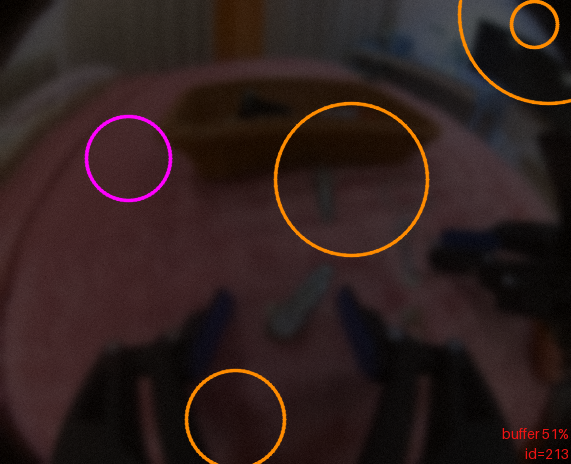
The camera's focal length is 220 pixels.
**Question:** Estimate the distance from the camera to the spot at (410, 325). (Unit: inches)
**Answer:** Close to 4.3 in.

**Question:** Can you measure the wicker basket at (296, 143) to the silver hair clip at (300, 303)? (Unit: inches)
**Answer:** Estimated: 4.9 in.

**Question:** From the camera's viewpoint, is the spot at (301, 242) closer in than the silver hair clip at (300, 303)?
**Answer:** No.

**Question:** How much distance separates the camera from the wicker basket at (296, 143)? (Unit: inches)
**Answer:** About 6.6 in.

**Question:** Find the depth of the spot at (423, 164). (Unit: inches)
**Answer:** It's 9.4 in away.

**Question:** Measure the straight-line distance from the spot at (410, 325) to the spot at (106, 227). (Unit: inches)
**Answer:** Straight line: 9.7 in.

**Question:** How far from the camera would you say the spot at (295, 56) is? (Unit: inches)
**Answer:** Around 58.6 in.

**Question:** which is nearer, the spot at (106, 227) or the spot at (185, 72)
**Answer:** the spot at (106, 227)

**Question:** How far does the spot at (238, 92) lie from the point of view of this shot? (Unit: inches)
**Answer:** 9.9 in from the camera.

